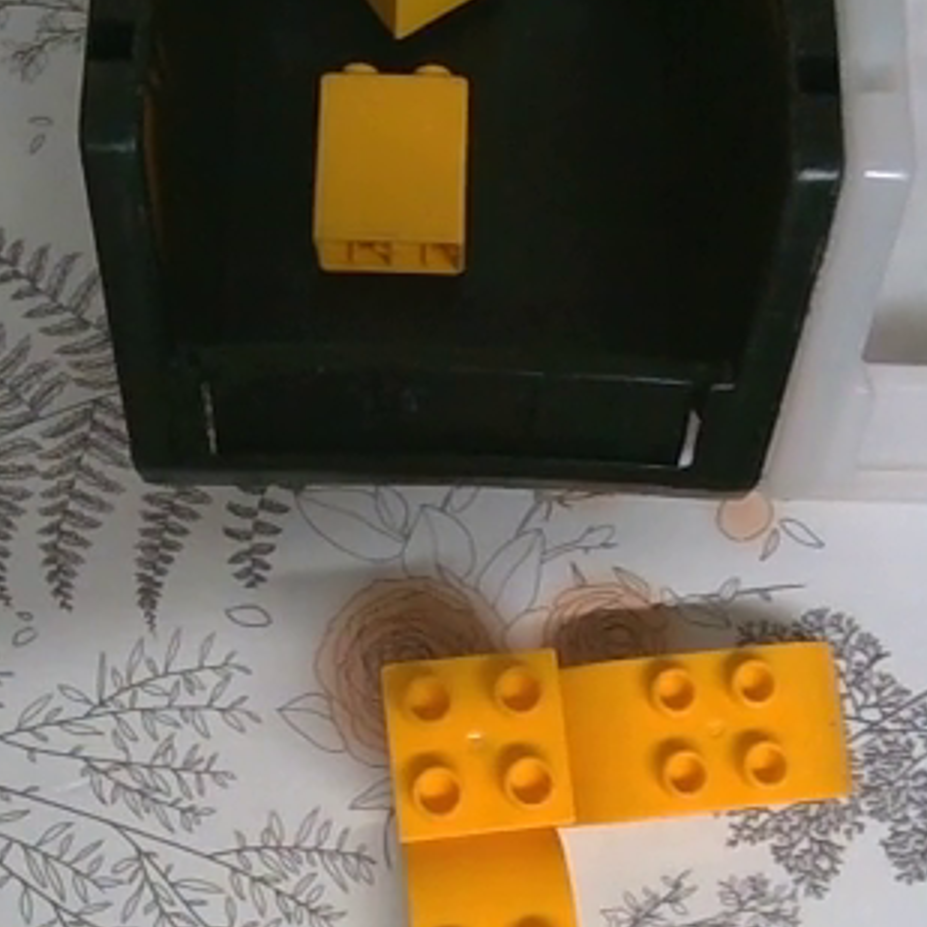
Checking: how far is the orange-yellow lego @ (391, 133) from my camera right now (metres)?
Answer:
0.247 metres
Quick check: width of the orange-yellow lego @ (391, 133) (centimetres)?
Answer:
3.1 centimetres
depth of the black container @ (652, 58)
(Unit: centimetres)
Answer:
27.0 centimetres
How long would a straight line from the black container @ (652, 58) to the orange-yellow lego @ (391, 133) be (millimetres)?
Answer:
69 millimetres
